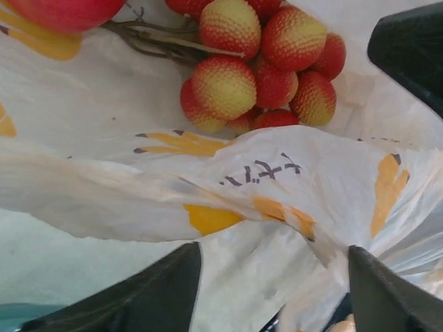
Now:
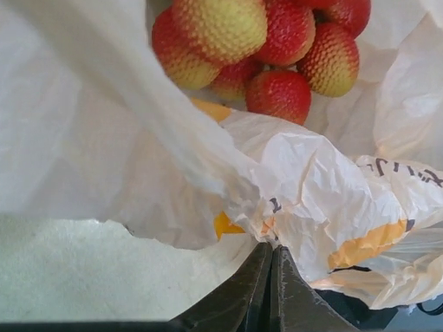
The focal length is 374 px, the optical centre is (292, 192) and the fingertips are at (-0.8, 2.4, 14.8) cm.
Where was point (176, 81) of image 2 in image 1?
[197, 128]
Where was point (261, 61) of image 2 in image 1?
[260, 107]
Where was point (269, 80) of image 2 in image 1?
[265, 120]
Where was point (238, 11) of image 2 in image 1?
[234, 90]
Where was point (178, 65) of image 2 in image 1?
[199, 118]
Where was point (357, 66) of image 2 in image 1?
[334, 103]
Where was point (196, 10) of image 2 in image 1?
[206, 91]
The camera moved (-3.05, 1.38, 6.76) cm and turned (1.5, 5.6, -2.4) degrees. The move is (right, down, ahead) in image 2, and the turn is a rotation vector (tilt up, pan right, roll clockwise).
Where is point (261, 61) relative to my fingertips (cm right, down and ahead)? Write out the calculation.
In image 1: (260, 107)
Lens distortion: small
Without the rotation = (260, 107) rotated by (-1.5, -5.6, 2.4) degrees = (226, 114)
Disparity in y = 114 - 61 = 53 px
Pixels from centre = 114 - 192 = -78 px
Depth = (focal length × move down - pixels from centre × move ahead) / disparity = (374 × 1.38 - (-78) × 6.76) / 53 = (516.12 - (-527.28)) / 53 = 1043.4 / 53 = 19.7 cm
Right of the camera = (x - centre x) × depth / focal length = (261 - 292) × 19.7 / 374 = -1.6 cm
Down from the camera = (y - centre y) × depth / focal length = (61 - 192) × 19.7 / 374 = -6.9 cm
Offset = (right, down, depth) - fingertips = (-1.6, -6.9, 19.7) - (-0.8, 2.4, 14.8) = (-0.8, -9.3, 4.9) cm
Between the fingers? no
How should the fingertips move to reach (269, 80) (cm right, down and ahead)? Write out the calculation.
In image 1: (265, 120)
Lens distortion: small
Without the rotation = (265, 120) rotated by (-1.5, -5.6, 2.4) degrees = (231, 127)
Disparity in y = 127 - 80 = 47 px
Pixels from centre = 127 - 192 = -65 px
Depth = (focal length × move down - pixels from centre × move ahead) / disparity = (374 × 1.38 - (-65) × 6.76) / 47 = (516.12 - (-439.4)) / 47 = 955.52 / 47 = 20.3 cm
Right of the camera = (x - centre x) × depth / focal length = (269 - 292) × 20.3 / 374 = -1.2 cm
Down from the camera = (y - centre y) × depth / focal length = (80 - 192) × 20.3 / 374 = -6.1 cm
Offset = (right, down, depth) - fingertips = (-1.2, -6.1, 20.3) - (-0.8, 2.4, 14.8) = (-0.4, -8.5, 5.5) cm
Between the fingers? no
